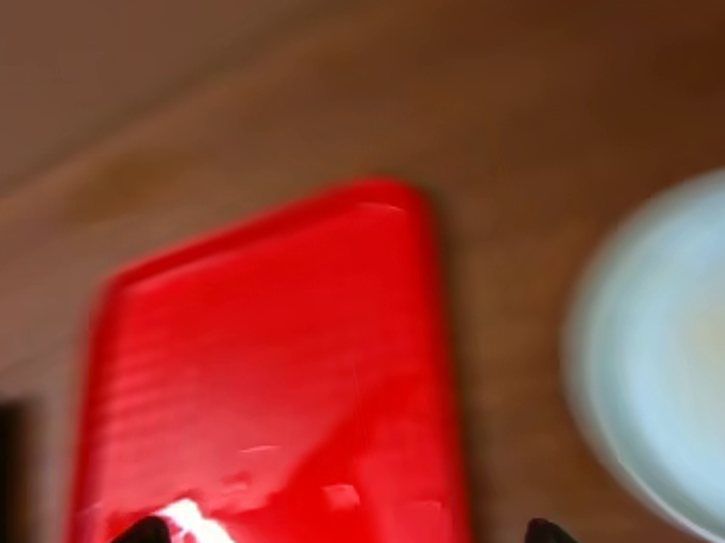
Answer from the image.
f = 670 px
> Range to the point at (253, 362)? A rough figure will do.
I'd say 44 cm.
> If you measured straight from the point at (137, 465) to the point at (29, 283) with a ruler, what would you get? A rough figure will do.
I get 23 cm.
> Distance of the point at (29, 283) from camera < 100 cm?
yep
